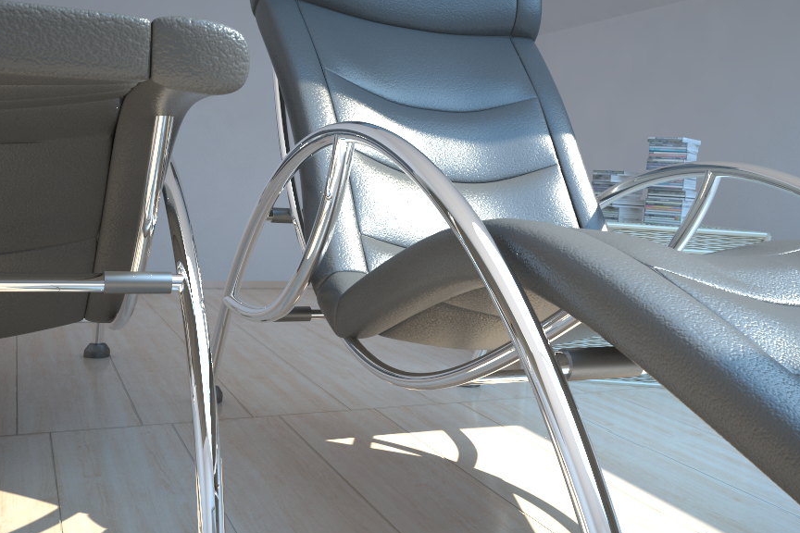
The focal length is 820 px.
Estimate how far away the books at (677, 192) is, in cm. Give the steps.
Edge pixels: (673, 136), (667, 226)
True size ≈ 30.2 cm
Apparent size = √((673 - 667)² + (226 - 136)²) = 90 px
Distance = focal length × true size / apparent size = 820 × 30.2 / 90 = 275.2 cm
